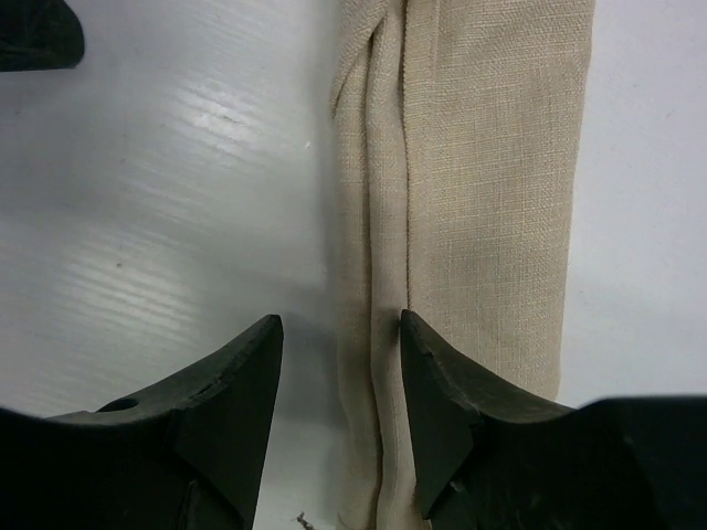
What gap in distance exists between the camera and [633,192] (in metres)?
0.188

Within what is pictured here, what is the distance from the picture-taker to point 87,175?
0.474 feet

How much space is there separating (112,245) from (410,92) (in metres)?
0.116

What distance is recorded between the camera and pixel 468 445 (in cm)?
6.1

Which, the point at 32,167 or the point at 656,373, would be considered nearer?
the point at 32,167

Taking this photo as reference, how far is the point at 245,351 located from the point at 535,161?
4.87 inches

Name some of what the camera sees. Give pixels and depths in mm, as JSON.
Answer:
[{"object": "napkin", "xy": [486, 166], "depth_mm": 161}]

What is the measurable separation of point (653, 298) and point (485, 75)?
0.131 metres

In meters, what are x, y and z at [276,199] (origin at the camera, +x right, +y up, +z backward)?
(-0.029, 0.025, -0.158)

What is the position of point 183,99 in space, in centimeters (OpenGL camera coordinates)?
(-5.8, 5.7, -14.7)

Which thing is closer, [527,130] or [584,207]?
[527,130]

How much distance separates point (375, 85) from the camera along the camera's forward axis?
146mm

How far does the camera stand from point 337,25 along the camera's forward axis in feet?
0.501

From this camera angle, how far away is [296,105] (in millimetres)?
154

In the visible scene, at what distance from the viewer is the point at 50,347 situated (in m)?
0.151

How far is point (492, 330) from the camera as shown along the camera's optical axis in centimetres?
17.1

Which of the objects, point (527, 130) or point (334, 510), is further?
point (334, 510)

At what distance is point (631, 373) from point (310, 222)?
16.7 centimetres
